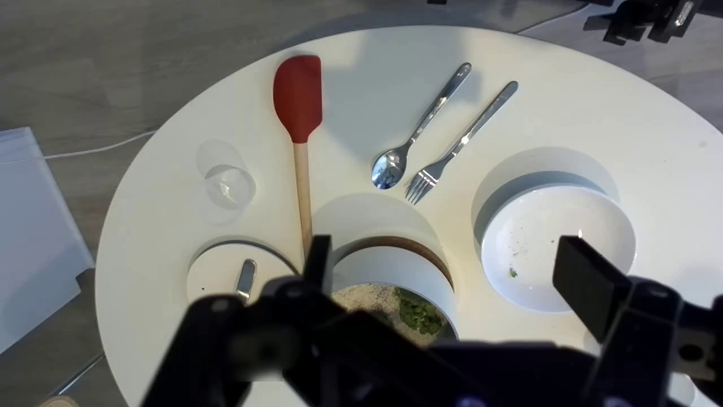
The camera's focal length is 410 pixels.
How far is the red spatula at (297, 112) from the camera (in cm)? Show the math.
Physical span ≈ 21.9 cm
Edges: (296, 56), (300, 218)
Span in pixels = sqrt((300 - 296)^2 + (218 - 56)^2) = 162 px
Distance from the camera = focal length * physical span / span in pixels = 410 * 21.9 / 162 = 55.4 cm
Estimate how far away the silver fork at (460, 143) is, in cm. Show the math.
Physical span ≈ 19.5 cm
Edges: (406, 198), (517, 87)
Span in pixels = sqrt((517 - 406)^2 + (198 - 87)^2) = 157 px
Distance from the camera = focal length * physical span / span in pixels = 410 * 19.5 / 157 = 50.9 cm
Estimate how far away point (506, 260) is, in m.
0.568
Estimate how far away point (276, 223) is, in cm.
61.7
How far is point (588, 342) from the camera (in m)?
0.611
